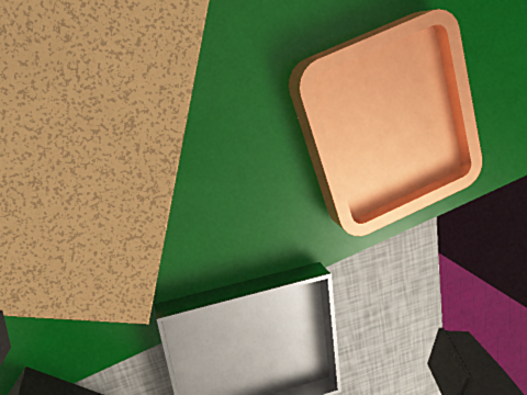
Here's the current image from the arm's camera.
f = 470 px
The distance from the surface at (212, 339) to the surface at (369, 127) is 14 cm.
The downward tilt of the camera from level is 65°.
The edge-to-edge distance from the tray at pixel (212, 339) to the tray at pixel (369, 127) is 2 cm.
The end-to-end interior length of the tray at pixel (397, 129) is 8 cm.
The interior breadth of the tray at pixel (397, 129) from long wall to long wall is 7 cm.
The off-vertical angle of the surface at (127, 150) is 90°.
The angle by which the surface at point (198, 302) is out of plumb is 1°.
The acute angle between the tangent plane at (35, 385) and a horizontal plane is 90°.
